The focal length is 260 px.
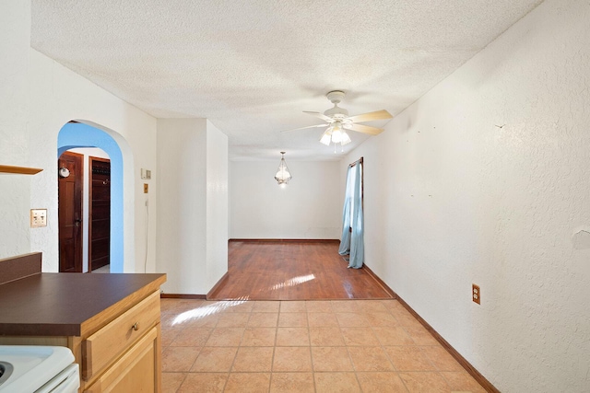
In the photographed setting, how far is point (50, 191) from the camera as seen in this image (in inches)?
73.9

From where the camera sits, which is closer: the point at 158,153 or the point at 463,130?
the point at 463,130

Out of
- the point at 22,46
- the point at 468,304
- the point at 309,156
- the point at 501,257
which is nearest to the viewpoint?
the point at 22,46

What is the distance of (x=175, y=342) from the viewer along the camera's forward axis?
92.6 inches

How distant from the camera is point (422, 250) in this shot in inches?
103

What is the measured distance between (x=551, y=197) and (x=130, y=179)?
11.4ft

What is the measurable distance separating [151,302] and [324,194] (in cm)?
650

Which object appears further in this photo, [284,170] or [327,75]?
[284,170]

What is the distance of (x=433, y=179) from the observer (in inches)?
95.0

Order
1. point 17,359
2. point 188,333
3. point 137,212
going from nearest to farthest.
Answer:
point 17,359
point 188,333
point 137,212

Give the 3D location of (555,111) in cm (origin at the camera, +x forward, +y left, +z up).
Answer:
(130, -129, 42)

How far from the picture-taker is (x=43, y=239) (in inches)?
71.9

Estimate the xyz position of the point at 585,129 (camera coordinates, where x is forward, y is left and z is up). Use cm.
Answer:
(117, -130, 30)

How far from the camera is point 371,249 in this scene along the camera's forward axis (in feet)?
14.6

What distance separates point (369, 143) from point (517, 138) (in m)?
3.02

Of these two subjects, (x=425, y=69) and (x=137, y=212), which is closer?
(x=425, y=69)

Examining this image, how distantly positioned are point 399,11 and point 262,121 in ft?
7.47

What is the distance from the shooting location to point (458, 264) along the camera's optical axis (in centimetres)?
204

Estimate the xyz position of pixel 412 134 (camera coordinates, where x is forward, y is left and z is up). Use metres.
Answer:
(2.83, -1.27, 0.67)

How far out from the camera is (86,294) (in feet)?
3.63

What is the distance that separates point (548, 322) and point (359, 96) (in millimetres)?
2150

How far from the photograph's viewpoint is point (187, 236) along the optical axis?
10.9 feet

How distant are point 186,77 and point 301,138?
8.31ft
